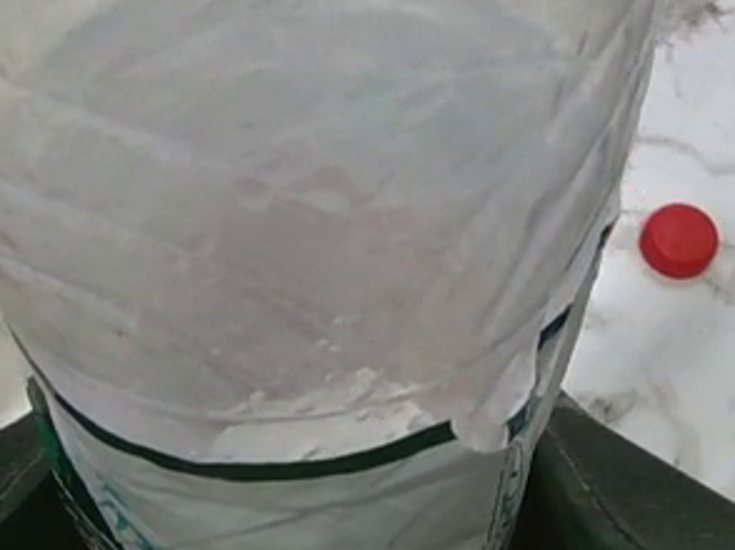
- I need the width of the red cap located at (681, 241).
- 31 millimeters.
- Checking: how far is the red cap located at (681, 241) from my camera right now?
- 414 millimeters.
